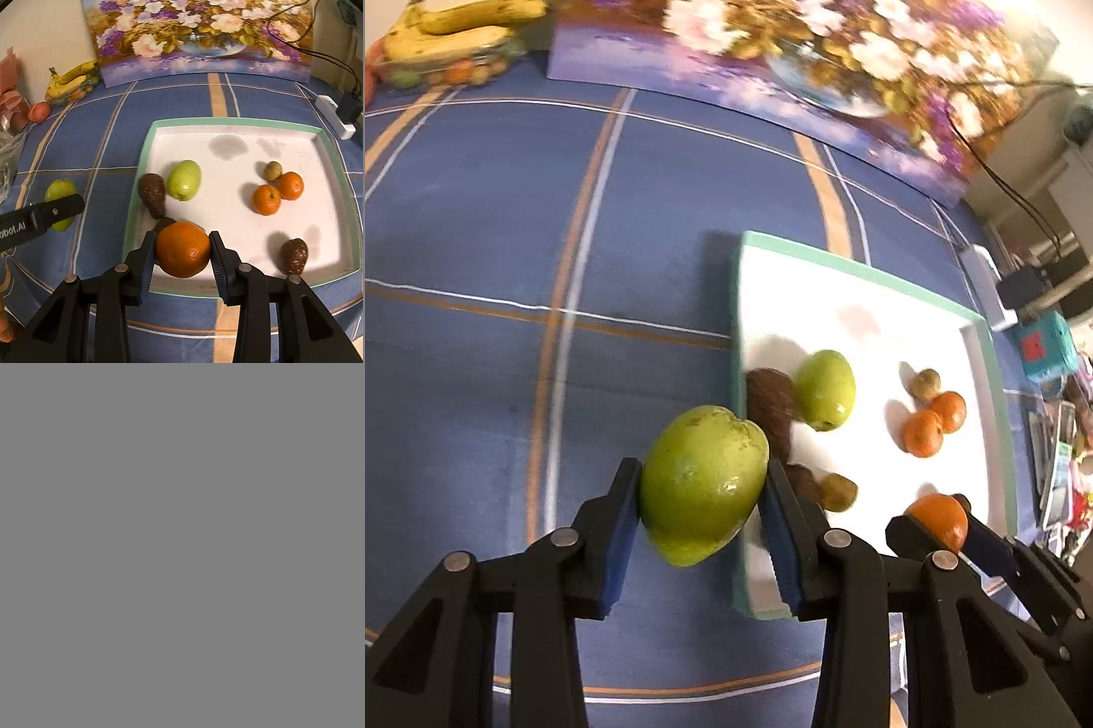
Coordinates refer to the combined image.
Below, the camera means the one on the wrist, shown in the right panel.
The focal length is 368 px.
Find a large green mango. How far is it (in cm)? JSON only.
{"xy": [703, 492], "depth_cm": 8.3}
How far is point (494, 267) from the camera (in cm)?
19.4
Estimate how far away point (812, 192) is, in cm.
30.4
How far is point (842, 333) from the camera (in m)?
0.253
